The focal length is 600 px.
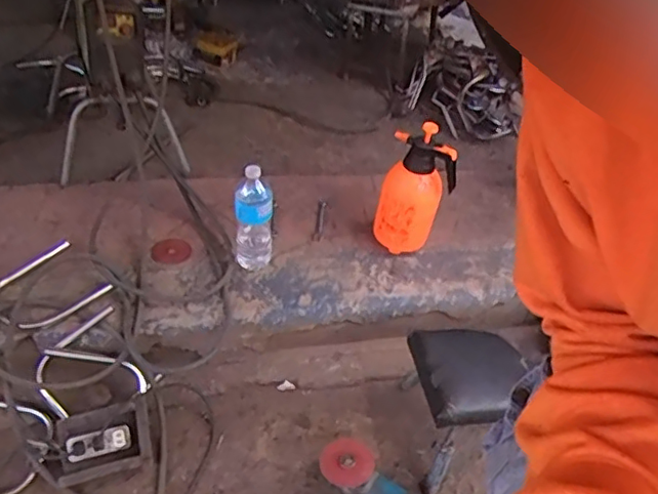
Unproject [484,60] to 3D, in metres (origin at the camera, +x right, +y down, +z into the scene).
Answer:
(0.483, -0.579, 1.858)

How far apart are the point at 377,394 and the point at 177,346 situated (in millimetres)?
432

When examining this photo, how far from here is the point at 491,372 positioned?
1.106 m

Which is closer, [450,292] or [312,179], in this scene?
[450,292]

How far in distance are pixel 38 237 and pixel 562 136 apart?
4.282ft

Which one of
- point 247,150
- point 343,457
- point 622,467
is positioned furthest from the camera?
point 247,150

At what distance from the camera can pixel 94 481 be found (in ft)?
3.433

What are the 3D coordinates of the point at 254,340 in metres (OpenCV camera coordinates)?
(-0.157, 0.198, 1.261)

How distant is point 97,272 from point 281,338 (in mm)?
409

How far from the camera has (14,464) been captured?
106.5 cm

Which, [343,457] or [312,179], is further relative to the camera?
[312,179]

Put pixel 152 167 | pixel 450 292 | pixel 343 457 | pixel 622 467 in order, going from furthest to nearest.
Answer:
pixel 152 167, pixel 450 292, pixel 343 457, pixel 622 467

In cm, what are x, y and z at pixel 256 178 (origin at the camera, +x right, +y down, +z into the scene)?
(-14.5, -13.6, 119.3)

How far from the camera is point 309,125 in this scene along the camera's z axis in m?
1.851

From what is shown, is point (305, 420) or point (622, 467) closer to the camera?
point (622, 467)

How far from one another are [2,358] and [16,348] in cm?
3.7

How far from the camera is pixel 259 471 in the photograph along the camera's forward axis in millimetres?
1133

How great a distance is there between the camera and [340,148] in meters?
1.764

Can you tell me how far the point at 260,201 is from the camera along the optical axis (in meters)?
1.214

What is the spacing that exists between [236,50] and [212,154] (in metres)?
0.652

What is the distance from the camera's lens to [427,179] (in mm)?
1298

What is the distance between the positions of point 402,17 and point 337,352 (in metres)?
1.175

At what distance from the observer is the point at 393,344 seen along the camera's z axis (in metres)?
1.355
